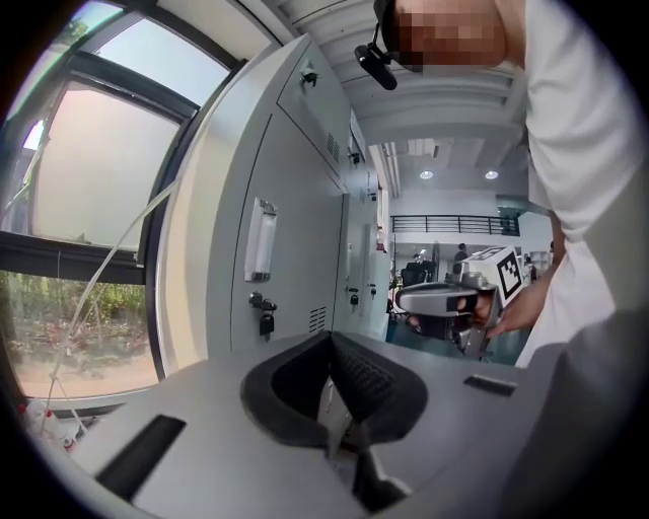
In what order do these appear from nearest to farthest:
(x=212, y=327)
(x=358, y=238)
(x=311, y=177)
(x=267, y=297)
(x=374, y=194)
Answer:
1. (x=212, y=327)
2. (x=267, y=297)
3. (x=311, y=177)
4. (x=358, y=238)
5. (x=374, y=194)

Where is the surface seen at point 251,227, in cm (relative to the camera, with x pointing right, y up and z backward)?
(-9.3, 4.1, -17.7)

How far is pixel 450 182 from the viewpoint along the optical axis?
14.462 feet

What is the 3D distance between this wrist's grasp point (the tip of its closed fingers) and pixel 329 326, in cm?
30.1

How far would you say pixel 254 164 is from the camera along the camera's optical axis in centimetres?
16.9

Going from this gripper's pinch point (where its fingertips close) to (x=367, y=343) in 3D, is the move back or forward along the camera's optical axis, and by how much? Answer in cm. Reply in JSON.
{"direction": "back", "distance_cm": 2.2}

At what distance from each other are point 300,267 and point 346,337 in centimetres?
18.6

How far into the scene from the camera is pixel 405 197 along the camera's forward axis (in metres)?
5.524

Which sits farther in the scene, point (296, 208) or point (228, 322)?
point (296, 208)

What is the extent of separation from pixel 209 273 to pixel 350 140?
2.016 ft

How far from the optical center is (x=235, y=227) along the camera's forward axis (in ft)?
0.521

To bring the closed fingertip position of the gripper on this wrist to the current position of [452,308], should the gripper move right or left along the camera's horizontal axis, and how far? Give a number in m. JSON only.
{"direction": "right", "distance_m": 0.148}

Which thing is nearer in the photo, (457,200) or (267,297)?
(267,297)

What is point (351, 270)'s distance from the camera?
479mm

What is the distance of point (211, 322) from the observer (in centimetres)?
13.5

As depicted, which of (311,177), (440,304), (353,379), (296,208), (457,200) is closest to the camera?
(353,379)

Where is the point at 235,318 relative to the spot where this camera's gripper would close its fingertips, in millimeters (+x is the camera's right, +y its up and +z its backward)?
(-117, -17, -51)

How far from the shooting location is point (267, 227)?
0.651ft

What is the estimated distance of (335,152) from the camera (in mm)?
376

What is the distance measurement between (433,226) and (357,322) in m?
6.096

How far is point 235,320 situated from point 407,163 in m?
6.295

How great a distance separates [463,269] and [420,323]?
0.365 feet

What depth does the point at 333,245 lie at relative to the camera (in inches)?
15.17

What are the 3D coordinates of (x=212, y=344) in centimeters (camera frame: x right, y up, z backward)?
(-12.6, -9.3, -13.3)

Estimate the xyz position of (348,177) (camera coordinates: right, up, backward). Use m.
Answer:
(0.070, 0.272, -0.468)

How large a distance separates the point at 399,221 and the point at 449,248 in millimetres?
2209
